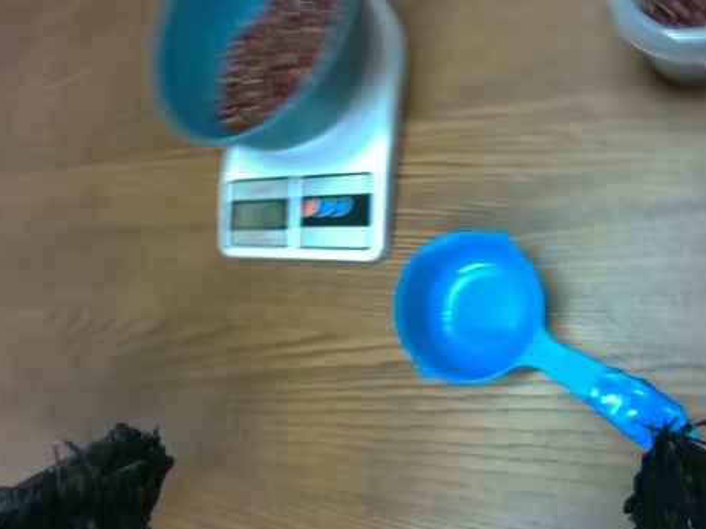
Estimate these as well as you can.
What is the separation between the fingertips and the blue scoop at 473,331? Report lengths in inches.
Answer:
9.1 inches.
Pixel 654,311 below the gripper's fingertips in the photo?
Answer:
No.
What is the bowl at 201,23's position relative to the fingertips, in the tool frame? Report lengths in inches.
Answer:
Left: 6.2 inches, up: 3.5 inches, forward: 13.5 inches.
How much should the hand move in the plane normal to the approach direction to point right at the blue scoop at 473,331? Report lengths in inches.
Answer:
Right: 1.7 inches, down: 3.8 inches.
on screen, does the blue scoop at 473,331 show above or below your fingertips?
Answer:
Above.
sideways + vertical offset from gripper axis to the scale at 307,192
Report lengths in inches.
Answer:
Left: 3.1 inches, down: 1.2 inches.
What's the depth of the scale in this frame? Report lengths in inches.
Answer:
15.0 inches.
